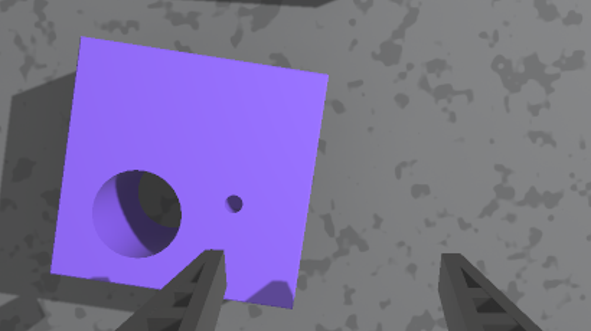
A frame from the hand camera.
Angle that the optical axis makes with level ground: 83 degrees
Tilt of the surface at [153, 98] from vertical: 90 degrees
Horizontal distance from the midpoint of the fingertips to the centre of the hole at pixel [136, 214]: 2.5 inches
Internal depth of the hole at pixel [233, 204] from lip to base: 0.3 inches
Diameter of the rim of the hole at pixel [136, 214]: 1.2 inches
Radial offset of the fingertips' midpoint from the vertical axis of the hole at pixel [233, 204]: 1.3 inches
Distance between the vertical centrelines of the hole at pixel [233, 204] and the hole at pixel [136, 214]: 1.3 inches
